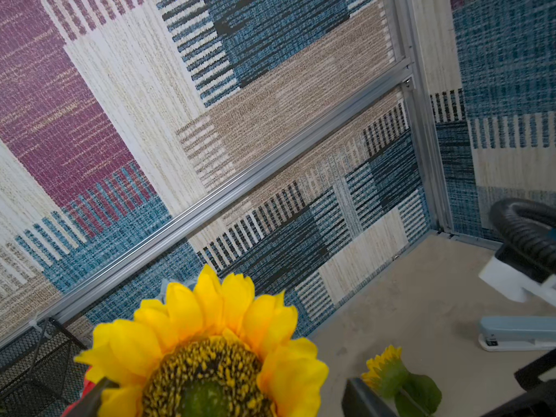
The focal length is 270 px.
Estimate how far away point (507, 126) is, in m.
0.503
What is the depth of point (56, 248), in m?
0.429
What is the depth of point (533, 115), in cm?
46.2
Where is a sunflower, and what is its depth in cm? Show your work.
Position in the image: (210, 411)
Edges: (86, 376), (326, 376)
Apparent size = 326 - 86 = 240 px
True size ≈ 7.6 cm
Depth = focal length * true size / apparent size = 270 * 7.6 / 240 = 8.6 cm
